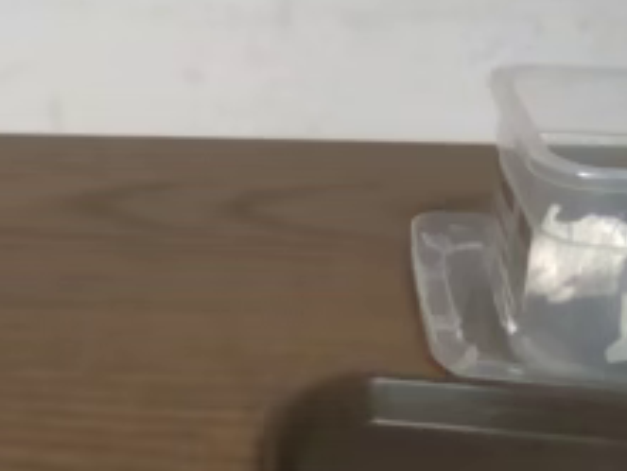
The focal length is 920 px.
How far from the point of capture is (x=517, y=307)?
406mm

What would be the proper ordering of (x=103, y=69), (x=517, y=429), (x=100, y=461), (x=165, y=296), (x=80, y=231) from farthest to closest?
1. (x=103, y=69)
2. (x=80, y=231)
3. (x=165, y=296)
4. (x=517, y=429)
5. (x=100, y=461)

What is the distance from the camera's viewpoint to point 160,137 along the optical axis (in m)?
0.61

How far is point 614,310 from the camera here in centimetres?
40.2

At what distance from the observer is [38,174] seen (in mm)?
549

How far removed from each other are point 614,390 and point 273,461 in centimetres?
15.4

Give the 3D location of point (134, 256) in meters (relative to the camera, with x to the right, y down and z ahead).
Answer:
(-0.094, 0.011, 0.474)

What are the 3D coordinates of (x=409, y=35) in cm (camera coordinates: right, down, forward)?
(5.9, -12.7, 60.9)

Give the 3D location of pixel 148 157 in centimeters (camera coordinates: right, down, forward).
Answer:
(-10.6, -5.0, 58.4)

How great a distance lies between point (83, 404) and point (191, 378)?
0.05m

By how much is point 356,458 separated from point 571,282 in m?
0.12

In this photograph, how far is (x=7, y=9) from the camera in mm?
566

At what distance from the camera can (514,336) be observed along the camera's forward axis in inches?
16.06

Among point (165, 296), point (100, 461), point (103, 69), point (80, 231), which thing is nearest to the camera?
point (100, 461)

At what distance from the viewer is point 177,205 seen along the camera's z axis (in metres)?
0.53

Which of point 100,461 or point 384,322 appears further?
point 384,322

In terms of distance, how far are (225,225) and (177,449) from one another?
0.613ft

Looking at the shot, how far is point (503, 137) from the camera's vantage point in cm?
41.8

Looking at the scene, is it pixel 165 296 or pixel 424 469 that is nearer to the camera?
pixel 424 469

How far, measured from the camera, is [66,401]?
0.37 metres

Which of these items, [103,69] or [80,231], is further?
[103,69]

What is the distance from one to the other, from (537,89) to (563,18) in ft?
0.57

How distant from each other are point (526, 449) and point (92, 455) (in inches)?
6.70
